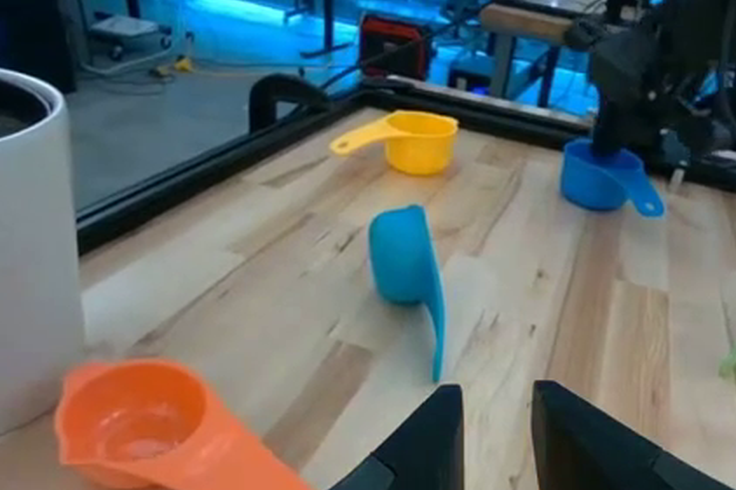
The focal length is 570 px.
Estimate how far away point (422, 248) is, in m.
0.36
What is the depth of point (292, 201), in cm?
50.3
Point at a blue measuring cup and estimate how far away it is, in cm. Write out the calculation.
Position in the image: (604, 182)
Edge pixels: (563, 171), (649, 182)
Size in the image = √((649 − 563)² + (182 − 171)²) = 87 px
True size ≈ 8.6 cm
Distance = focal length × true size ÷ size in the image = 570 × 8.6 ÷ 87 = 56.3 cm
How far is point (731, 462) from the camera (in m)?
0.31
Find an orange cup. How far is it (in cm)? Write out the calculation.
Position in the image: (150, 431)
Edge pixels: (60, 404), (278, 459)
Size in the image = √((278 − 60)² + (459 − 404)²) = 225 px
True size ≈ 9.6 cm
Distance = focal length × true size ÷ size in the image = 570 × 9.6 ÷ 225 = 24.3 cm
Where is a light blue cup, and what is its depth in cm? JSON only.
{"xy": [402, 253], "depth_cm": 36.3}
